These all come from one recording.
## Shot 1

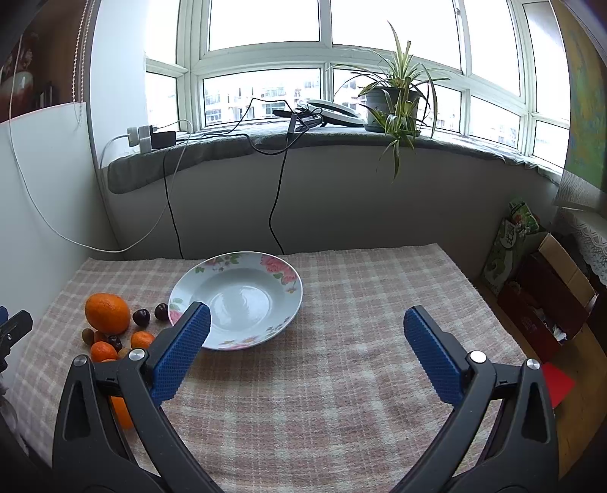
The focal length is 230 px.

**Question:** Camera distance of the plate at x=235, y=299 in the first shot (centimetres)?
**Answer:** 30.8 cm

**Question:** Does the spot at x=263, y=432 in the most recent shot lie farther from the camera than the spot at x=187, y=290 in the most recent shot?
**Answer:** no

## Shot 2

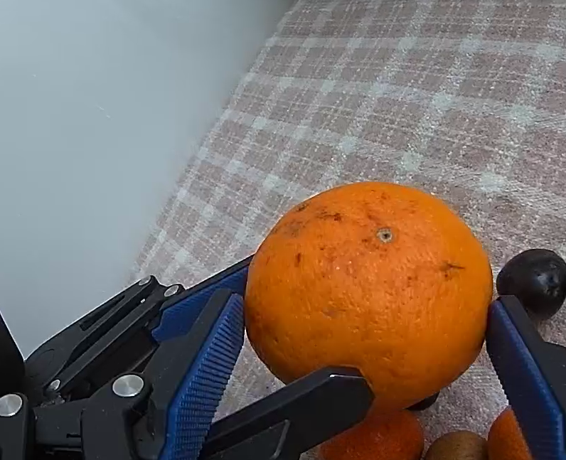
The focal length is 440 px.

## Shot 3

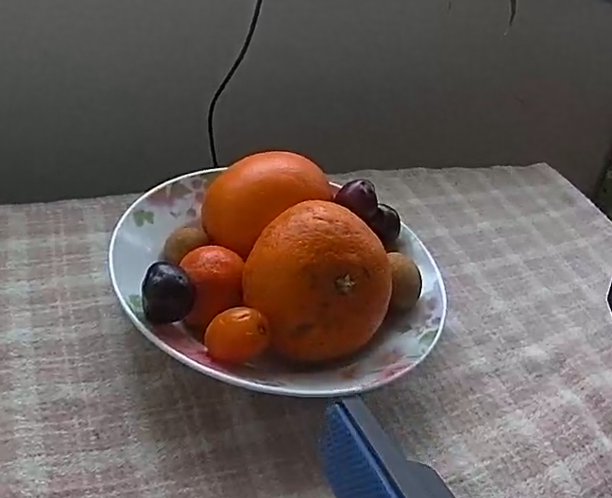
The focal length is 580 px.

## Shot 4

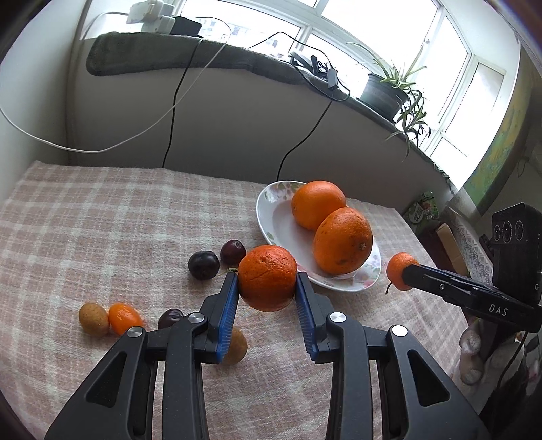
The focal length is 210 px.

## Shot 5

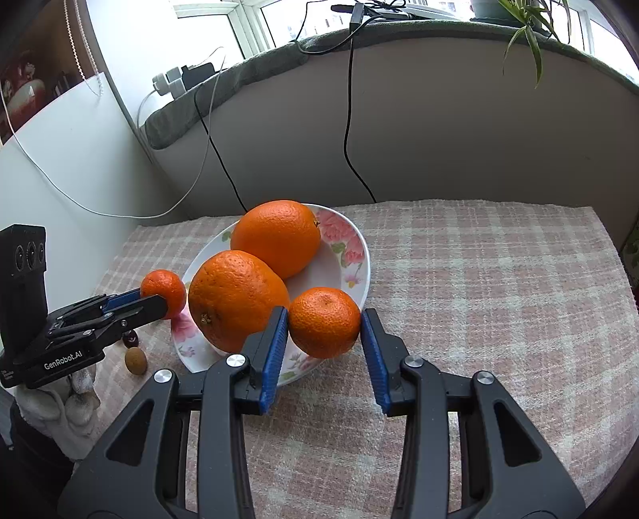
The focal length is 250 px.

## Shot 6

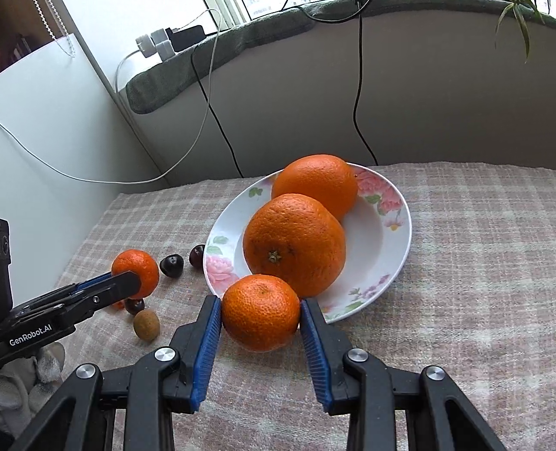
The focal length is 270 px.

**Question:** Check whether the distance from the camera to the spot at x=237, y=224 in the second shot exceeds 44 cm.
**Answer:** no

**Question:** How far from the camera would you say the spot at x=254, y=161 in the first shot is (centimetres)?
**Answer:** 44.9 cm

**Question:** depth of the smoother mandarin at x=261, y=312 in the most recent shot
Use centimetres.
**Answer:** 10.5 cm

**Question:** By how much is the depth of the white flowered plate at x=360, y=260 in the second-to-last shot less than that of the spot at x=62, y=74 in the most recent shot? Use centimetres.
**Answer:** 17.0 cm

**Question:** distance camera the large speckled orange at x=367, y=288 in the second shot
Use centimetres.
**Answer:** 10.3 cm

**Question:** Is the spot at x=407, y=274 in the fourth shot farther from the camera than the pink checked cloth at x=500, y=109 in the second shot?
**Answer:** no

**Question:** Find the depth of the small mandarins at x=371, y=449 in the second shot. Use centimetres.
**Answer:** 13.8 cm

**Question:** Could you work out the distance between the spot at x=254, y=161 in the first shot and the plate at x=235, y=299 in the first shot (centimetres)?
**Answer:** 28.0 cm

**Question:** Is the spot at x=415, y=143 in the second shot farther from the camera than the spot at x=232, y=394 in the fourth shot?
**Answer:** yes

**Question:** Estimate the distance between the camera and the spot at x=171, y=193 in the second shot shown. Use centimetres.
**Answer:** 38.2 cm

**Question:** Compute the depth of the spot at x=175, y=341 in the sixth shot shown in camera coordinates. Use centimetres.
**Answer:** 8.2 cm

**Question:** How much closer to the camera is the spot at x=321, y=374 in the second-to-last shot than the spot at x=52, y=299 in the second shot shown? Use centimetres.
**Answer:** 19.1 cm

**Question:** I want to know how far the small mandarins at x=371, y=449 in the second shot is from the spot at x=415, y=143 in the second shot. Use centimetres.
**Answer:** 15.2 cm

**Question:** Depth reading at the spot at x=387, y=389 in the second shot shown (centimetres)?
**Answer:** 10.3 cm

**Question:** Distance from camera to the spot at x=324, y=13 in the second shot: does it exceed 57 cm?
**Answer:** no

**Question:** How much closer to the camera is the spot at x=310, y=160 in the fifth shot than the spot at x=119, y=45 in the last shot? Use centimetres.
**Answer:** 7.8 cm

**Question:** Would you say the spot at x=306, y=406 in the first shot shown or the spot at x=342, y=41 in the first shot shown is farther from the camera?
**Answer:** the spot at x=342, y=41 in the first shot shown

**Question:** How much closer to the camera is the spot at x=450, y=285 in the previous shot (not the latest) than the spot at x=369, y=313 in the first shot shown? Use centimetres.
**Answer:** 11.7 cm

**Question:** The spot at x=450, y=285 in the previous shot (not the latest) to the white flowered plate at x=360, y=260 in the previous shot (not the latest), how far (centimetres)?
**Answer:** 7.5 cm

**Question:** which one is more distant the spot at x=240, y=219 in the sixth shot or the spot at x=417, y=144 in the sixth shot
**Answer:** the spot at x=417, y=144 in the sixth shot

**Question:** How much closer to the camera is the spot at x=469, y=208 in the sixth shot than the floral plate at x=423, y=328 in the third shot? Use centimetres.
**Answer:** 8.2 cm

